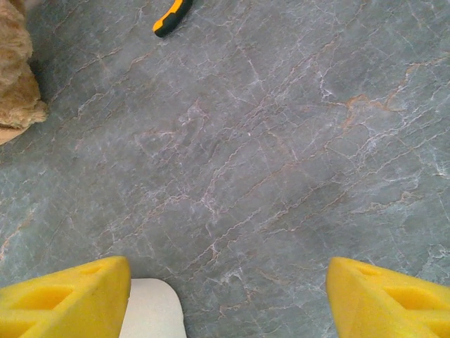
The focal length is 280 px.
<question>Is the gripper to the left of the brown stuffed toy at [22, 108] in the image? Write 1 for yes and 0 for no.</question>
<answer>0</answer>
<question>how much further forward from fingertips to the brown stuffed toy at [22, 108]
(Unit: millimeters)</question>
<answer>about 224 millimeters</answer>
